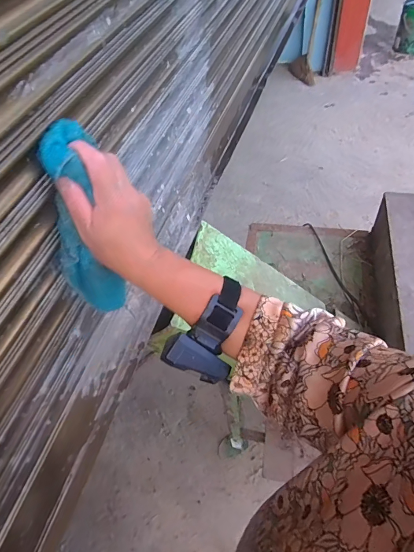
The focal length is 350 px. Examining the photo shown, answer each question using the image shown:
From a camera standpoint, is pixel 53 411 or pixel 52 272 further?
pixel 53 411

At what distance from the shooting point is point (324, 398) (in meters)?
0.288

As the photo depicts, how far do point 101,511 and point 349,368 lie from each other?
127.5 centimetres

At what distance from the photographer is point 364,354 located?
28.6cm

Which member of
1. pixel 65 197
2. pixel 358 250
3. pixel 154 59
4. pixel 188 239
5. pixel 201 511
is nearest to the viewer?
pixel 65 197

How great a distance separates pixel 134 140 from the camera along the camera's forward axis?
0.441 metres

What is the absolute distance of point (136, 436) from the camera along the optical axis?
4.464ft

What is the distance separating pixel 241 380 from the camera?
1.163 ft

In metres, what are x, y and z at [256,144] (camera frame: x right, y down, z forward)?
(0.350, -0.919, 2.453)

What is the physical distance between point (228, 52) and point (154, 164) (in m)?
0.395

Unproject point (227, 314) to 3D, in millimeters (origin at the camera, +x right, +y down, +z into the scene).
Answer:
(21, 39, 355)

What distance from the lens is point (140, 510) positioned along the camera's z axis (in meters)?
1.202

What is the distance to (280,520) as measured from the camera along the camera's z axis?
293mm

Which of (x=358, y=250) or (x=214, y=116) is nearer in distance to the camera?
(x=214, y=116)

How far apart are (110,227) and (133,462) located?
1.257 meters

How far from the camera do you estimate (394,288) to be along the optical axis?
0.723 m

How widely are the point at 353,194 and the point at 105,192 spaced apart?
210.9 cm

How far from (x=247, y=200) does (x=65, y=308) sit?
6.205 feet

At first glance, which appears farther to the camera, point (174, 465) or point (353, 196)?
point (353, 196)

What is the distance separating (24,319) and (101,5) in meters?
0.307

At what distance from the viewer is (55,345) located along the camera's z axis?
38.0 cm

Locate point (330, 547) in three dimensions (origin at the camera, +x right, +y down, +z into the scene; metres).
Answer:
(0.079, 0.173, 0.224)

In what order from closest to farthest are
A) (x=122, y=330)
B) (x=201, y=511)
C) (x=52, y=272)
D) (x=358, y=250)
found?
(x=52, y=272), (x=122, y=330), (x=358, y=250), (x=201, y=511)
